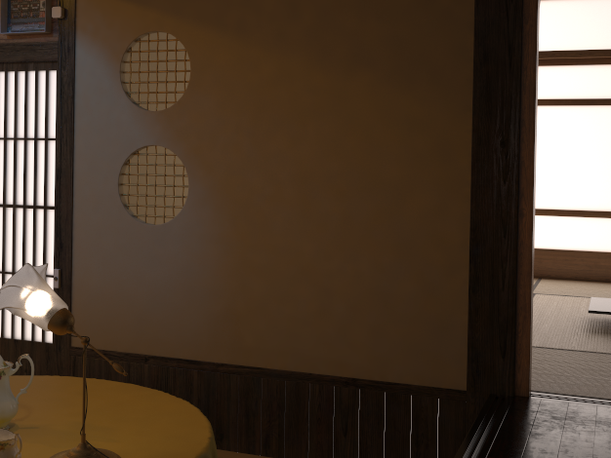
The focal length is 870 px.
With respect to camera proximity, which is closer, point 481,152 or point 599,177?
point 481,152

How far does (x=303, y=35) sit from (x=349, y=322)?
1.41 meters

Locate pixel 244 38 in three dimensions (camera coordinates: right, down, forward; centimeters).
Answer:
(-31, -96, 428)

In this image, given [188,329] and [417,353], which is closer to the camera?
[417,353]

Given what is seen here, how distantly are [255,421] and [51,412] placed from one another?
184 cm

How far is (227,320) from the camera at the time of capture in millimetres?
4412

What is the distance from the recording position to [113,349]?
15.3 ft

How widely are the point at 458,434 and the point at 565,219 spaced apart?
835 centimetres

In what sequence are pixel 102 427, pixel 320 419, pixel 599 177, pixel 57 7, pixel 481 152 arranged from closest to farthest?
1. pixel 102 427
2. pixel 481 152
3. pixel 320 419
4. pixel 57 7
5. pixel 599 177

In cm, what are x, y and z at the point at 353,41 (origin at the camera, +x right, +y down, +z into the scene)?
(23, -90, 409)

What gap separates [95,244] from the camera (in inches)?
183

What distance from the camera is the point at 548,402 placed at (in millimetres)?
3857

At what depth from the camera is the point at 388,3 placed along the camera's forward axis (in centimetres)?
402

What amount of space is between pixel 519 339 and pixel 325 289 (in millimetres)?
930

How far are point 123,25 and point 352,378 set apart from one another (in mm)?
2171

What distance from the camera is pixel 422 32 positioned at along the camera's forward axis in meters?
3.98

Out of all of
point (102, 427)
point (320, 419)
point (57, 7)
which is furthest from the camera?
point (57, 7)

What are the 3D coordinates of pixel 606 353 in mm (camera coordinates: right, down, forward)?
(1665, 684, 4890)

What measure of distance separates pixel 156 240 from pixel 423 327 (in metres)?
1.45

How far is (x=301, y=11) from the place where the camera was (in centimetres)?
417

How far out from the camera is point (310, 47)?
4165mm

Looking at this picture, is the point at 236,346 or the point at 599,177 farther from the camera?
the point at 599,177

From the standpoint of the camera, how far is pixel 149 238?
14.9 feet
